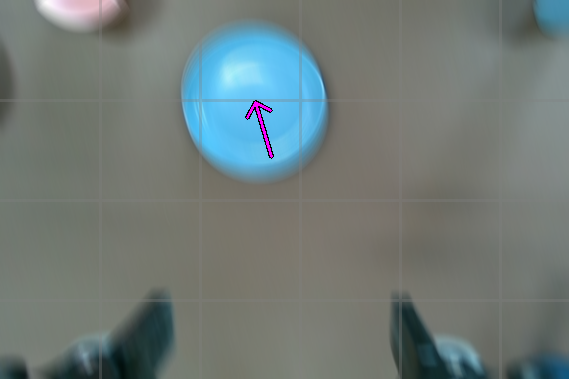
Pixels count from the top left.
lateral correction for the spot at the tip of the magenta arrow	left
